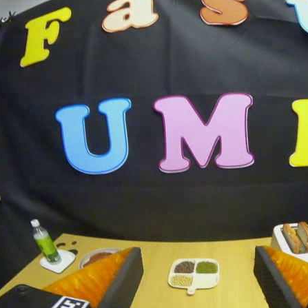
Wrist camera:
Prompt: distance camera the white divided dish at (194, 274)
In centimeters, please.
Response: approximately 60.0 cm

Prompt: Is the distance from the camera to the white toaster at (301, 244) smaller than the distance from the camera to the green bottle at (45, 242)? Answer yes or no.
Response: yes

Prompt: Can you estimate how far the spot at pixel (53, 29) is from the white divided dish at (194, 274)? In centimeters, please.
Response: approximately 128.2 cm

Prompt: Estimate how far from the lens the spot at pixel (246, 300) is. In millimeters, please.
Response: approximately 444 mm

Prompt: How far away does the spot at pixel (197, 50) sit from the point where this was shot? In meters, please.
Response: approximately 0.771 m

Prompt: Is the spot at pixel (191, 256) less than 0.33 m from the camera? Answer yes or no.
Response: no

